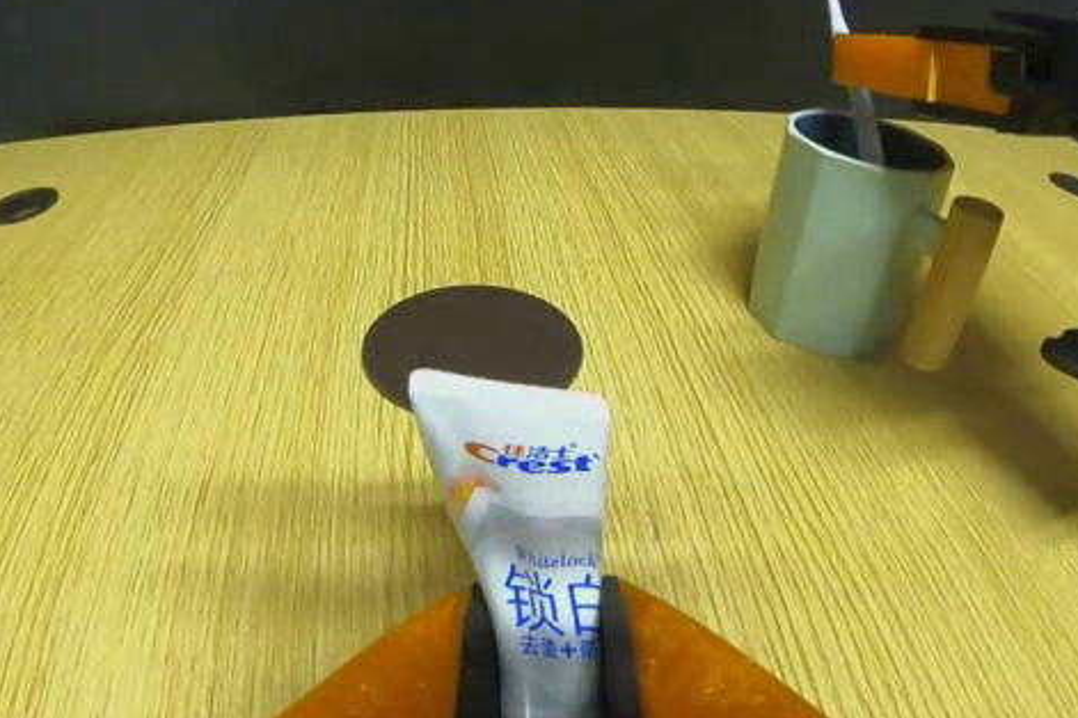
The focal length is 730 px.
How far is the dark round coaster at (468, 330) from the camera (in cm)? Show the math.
Real size ≈ 10.3 cm
Opposite edges: (361, 354), (575, 327)
Apparent size = √((575 − 361)² + (354 − 327)²) = 216 px
Distance = focal length × real size ÷ apparent size = 730 × 10.3 ÷ 216 = 34.8 cm
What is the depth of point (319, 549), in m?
0.234
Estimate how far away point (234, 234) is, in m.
0.425
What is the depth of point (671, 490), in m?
0.265
